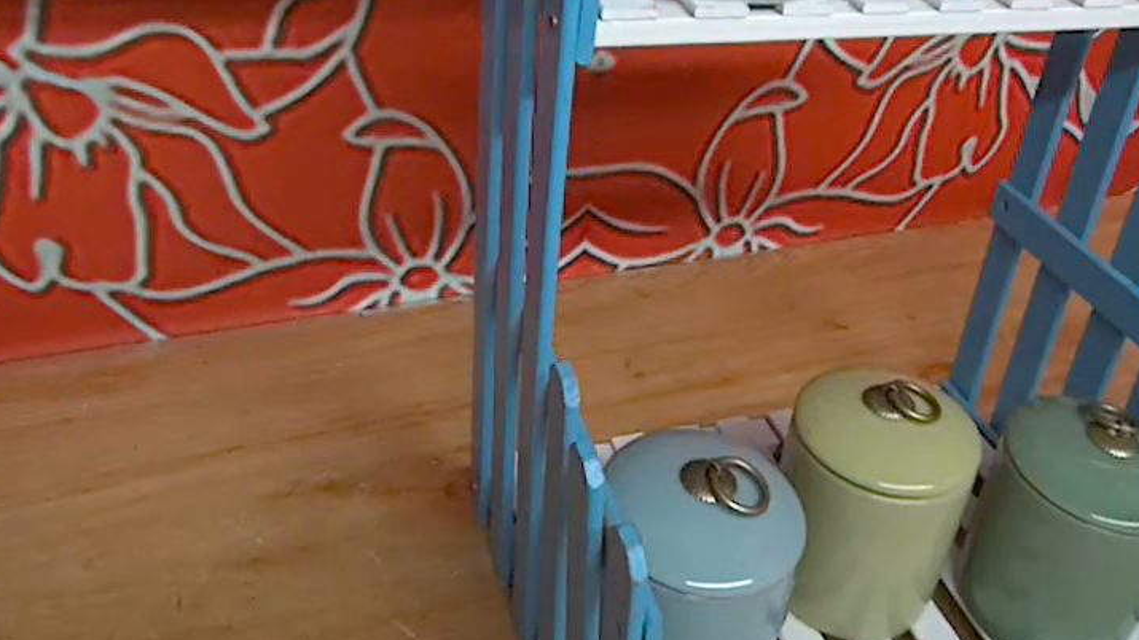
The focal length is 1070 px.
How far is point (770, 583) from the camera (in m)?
0.385
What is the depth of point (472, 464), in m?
0.524
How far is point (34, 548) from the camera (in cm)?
48.3
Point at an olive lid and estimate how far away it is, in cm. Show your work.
Location: (883, 427)
Edges: (796, 403), (979, 464)
Apparent size = √((979 - 796)² + (464 - 403)²) = 193 px
Actual size ≈ 7.7 cm
Distance from the camera = focal length × actual size / apparent size = 1070 × 7.7 / 193 = 42.7 cm
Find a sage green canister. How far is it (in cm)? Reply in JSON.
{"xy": [1095, 499], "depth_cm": 43.4}
